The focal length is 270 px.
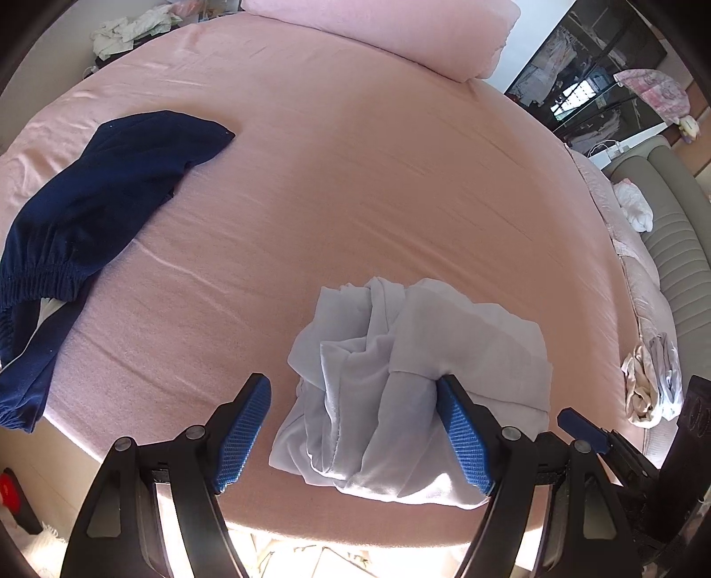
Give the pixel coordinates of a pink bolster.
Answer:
(400, 31)

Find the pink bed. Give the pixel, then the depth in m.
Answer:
(355,155), 0.267 m

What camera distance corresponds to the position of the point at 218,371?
0.148 metres

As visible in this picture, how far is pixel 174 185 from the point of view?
0.184 m

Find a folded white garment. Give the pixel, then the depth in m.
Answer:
(444, 355), 0.104 m

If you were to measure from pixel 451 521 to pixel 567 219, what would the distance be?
23.04 inches

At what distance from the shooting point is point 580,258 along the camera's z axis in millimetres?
382

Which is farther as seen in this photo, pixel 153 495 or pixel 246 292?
pixel 246 292

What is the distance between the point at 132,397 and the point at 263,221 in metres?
0.159

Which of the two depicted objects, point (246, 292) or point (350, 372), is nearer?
point (350, 372)

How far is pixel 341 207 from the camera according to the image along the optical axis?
0.751ft

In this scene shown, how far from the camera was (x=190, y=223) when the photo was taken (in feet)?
0.580

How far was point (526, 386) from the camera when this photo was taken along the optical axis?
0.111 meters

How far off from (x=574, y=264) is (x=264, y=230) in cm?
48.7

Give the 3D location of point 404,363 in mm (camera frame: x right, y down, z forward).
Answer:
(20, 22, 98)

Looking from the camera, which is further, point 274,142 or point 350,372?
point 274,142

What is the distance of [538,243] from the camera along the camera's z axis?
1.084ft

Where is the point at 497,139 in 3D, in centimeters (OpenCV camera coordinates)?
(31.6, -35.6, 45.3)

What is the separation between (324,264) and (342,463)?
5.58 inches

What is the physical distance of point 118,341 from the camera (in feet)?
0.426

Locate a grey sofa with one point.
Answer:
[675,248]

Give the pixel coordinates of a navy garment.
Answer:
(89,213)
